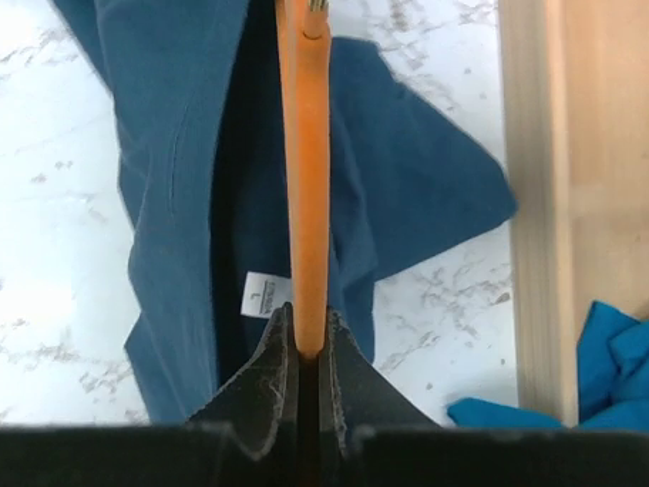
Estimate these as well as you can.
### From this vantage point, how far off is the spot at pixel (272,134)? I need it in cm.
17.1 centimeters

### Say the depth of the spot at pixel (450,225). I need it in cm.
43.3 centimeters

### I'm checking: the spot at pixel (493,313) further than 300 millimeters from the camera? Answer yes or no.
yes

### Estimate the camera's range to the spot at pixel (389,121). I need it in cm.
38.9 centimeters

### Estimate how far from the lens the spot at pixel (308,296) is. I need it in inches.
4.3 inches

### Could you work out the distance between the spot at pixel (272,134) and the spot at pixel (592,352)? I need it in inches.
16.9 inches

